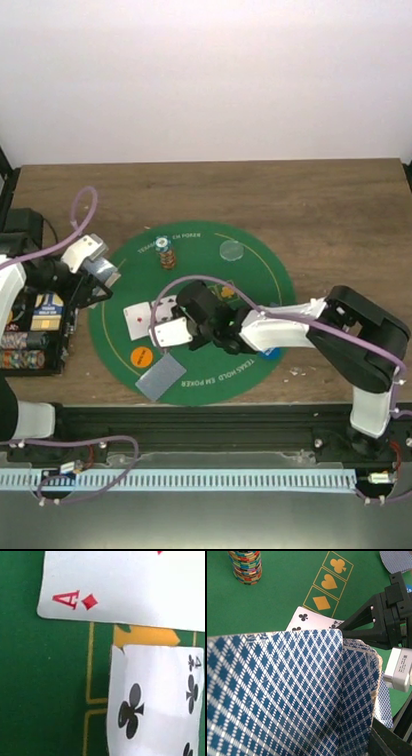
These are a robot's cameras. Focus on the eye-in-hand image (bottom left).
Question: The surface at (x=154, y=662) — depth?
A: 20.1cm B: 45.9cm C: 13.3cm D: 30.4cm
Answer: C

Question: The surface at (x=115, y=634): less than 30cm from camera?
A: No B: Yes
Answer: B

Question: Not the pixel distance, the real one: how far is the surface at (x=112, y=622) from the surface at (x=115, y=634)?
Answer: 0.5cm

